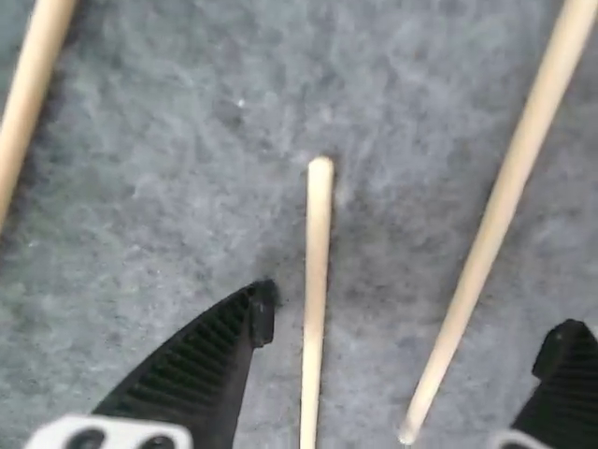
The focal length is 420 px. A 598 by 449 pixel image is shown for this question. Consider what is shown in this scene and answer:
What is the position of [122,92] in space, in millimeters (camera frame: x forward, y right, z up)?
(85, -37, 27)

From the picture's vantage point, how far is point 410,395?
0.136 meters

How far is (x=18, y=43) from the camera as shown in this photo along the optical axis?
0.264ft

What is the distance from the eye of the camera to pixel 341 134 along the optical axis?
89mm

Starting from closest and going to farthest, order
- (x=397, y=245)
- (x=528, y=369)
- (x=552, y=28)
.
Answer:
(x=552, y=28) < (x=397, y=245) < (x=528, y=369)

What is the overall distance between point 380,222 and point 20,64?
81 mm

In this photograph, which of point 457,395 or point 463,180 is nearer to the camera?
point 463,180

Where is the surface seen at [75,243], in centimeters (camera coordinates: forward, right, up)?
(10.6, -5.9, -0.5)

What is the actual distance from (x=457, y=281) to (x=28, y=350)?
129 millimetres

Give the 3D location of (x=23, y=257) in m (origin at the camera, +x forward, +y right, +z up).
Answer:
(0.109, -0.074, -0.008)

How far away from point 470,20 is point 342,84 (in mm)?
25

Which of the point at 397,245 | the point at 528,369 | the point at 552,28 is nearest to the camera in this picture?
the point at 552,28

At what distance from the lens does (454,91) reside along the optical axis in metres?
0.084

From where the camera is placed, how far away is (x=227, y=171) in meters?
0.094

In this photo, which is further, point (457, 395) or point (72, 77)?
point (457, 395)

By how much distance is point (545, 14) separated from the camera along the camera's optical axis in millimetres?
76

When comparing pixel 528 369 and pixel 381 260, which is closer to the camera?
pixel 381 260

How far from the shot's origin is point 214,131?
89mm

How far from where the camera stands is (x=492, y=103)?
3.34 inches

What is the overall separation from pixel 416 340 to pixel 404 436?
4.8cm

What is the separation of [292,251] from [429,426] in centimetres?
8.7

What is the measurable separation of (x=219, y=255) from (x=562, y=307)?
93mm

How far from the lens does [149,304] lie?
117 mm
